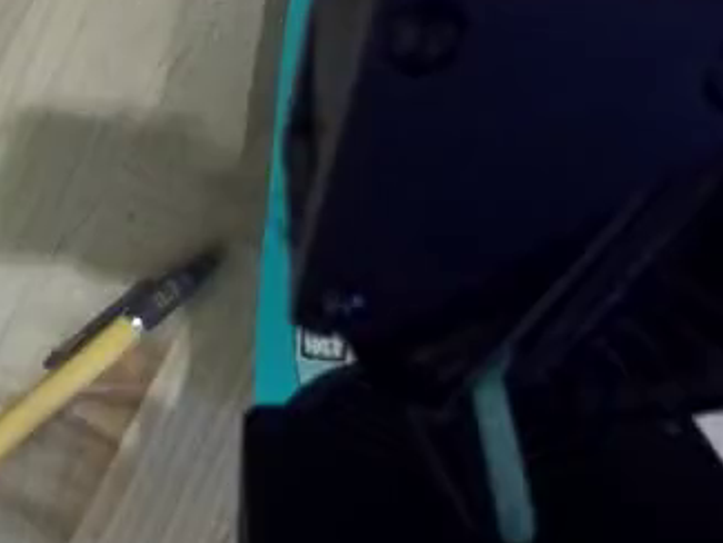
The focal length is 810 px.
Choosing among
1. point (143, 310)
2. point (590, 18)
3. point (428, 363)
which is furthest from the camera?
point (143, 310)

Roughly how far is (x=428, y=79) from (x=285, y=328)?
6.43 inches

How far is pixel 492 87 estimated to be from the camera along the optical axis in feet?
0.296

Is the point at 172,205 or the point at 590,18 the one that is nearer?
the point at 590,18

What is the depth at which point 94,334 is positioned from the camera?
0.815 ft

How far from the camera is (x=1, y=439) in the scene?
238mm

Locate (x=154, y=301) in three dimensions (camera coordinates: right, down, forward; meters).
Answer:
(-0.065, 0.009, 0.250)

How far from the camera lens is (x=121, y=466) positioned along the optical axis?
0.254 m

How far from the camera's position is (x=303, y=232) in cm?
11.6

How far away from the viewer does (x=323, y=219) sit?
4.23 inches

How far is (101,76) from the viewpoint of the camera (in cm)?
25.5

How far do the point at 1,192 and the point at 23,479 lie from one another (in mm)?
93

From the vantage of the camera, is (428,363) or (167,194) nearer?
(428,363)

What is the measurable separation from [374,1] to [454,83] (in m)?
0.013

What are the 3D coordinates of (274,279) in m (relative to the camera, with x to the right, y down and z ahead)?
(-0.027, 0.002, 0.250)

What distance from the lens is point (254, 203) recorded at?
0.878ft

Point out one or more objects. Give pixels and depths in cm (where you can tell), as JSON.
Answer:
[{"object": "bag", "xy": [281, 232]}, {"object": "yellowish pen", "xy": [34, 410], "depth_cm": 24.0}]

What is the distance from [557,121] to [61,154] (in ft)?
0.648
